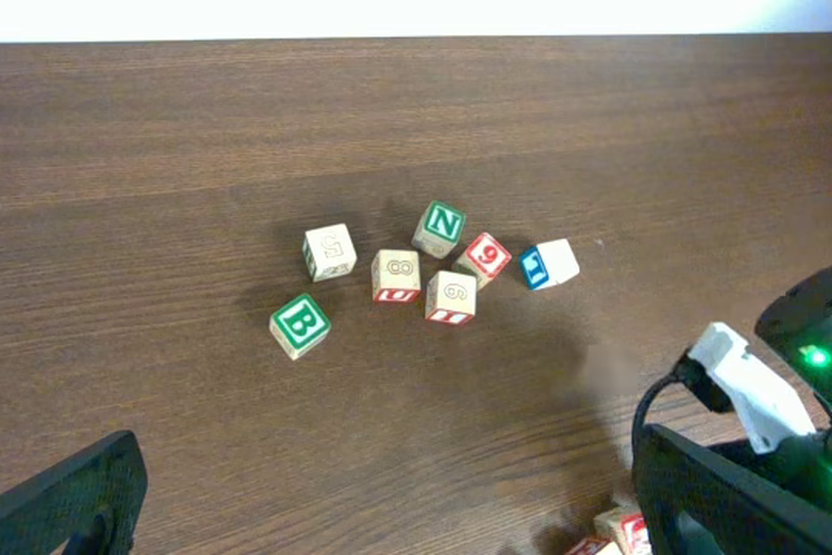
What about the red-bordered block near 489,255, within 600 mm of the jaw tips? Yes
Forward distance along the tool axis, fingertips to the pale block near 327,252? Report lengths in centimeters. 25.9 cm
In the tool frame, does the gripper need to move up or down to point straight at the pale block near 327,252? Down
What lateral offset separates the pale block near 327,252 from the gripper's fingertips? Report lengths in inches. Left by 1.8 in
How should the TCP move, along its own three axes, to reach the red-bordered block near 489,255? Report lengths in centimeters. Right by 7.6 cm; down by 8.3 cm; forward by 29.0 cm
